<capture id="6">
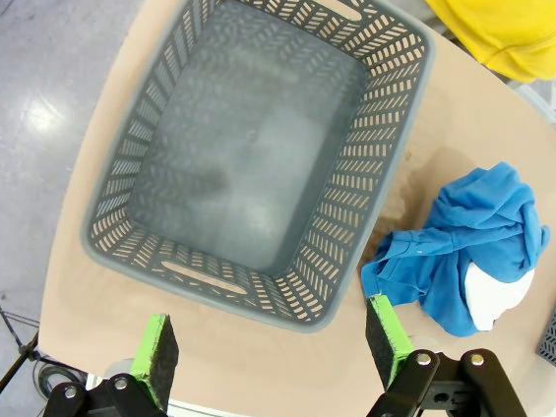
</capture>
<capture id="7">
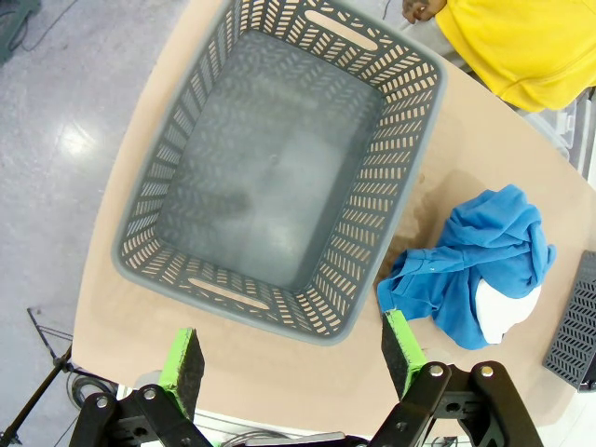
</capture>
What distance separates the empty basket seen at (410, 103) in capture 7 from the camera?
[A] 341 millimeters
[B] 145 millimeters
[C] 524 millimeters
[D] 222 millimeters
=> A
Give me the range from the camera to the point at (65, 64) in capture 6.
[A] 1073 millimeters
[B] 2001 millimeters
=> A
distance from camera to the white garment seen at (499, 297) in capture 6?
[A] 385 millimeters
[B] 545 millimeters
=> A
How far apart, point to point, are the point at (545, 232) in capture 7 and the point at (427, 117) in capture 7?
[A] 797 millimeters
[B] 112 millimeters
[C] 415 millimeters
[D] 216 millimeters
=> C
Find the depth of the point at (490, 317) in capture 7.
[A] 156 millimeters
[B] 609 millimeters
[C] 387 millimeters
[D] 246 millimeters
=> C
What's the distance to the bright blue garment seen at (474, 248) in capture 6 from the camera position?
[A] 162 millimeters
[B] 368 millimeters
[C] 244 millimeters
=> B
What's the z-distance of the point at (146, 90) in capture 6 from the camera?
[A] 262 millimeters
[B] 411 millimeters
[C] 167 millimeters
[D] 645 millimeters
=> A
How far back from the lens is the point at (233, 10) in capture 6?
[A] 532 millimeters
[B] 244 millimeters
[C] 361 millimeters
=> C
